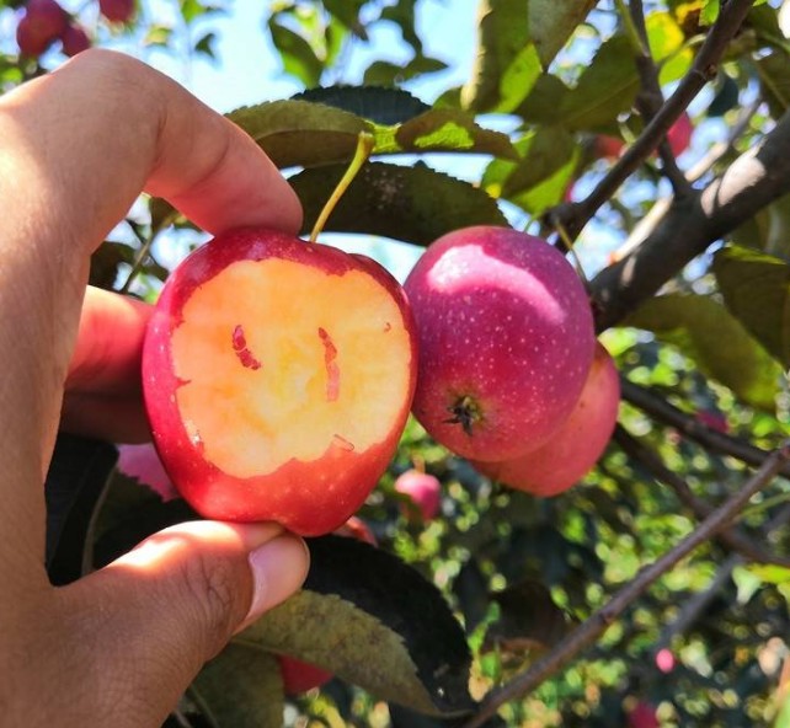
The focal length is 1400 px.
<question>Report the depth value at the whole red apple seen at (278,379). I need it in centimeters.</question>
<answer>Maybe 27.4 cm.</answer>
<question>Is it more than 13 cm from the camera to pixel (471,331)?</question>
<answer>yes</answer>
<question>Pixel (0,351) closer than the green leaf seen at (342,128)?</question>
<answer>yes</answer>
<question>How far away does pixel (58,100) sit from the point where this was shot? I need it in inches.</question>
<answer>Its depth is about 9.7 in.</answer>
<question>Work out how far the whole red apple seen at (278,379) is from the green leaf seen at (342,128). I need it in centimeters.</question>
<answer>Approximately 5.4 cm.</answer>
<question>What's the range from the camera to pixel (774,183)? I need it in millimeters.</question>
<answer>About 313 mm from the camera.</answer>
